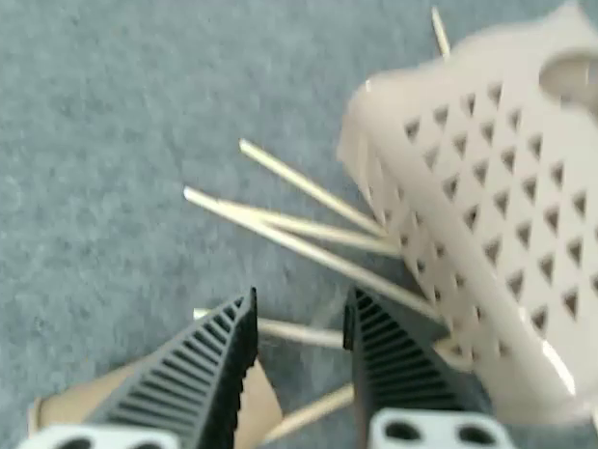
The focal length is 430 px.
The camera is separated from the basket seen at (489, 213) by 17.9 cm.
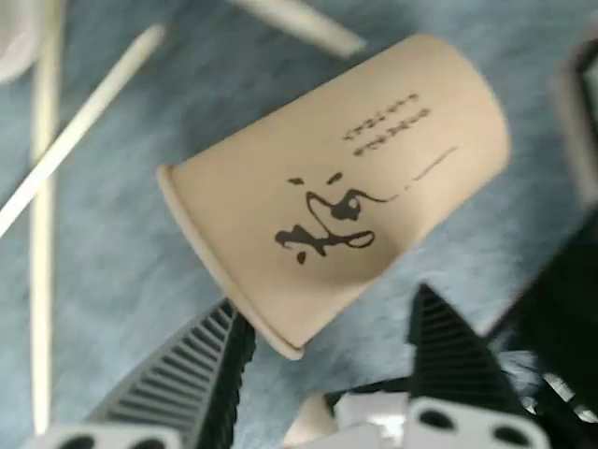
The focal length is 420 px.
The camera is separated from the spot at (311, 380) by 20.9 cm.
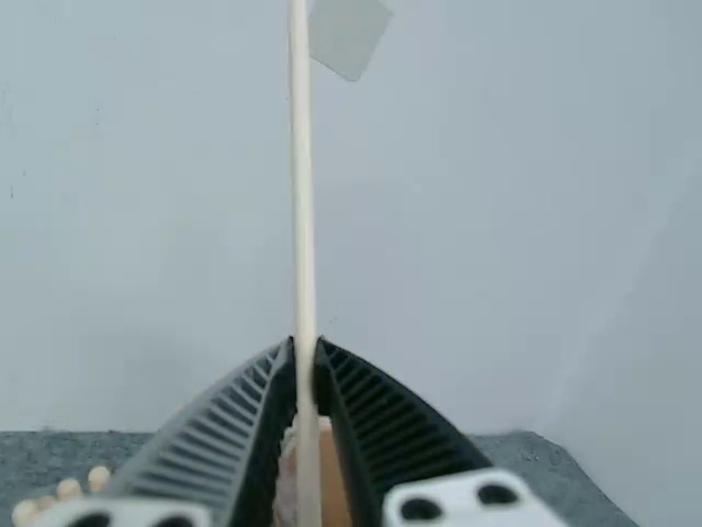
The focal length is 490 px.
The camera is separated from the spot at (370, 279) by 52.9 cm.
